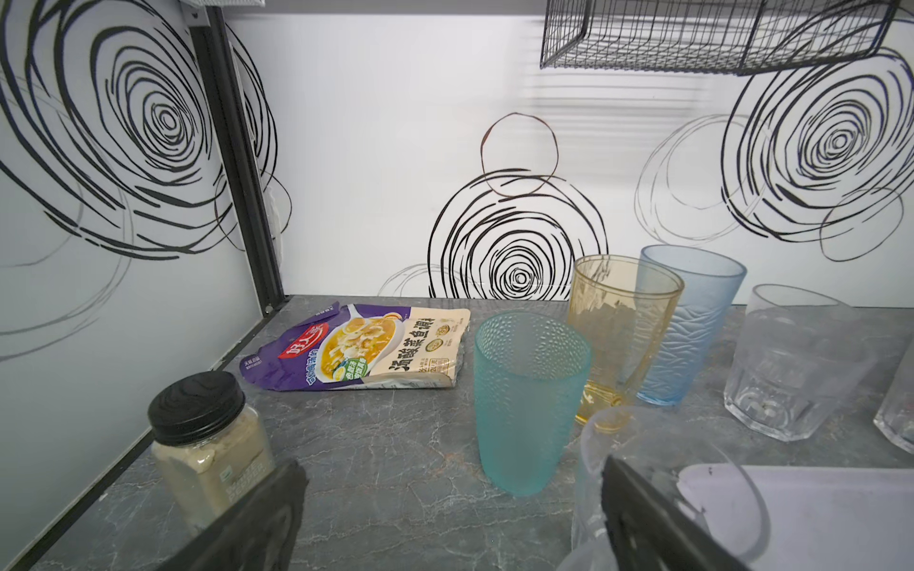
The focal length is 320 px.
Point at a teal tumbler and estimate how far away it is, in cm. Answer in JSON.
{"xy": [509, 381], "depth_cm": 19.7}
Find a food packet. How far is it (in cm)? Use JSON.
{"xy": [360, 346], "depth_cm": 37.3}
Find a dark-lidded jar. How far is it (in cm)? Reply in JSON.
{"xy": [211, 447], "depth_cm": 17.7}
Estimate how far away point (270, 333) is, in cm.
42.8
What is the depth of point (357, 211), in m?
0.537
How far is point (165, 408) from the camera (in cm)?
17.2
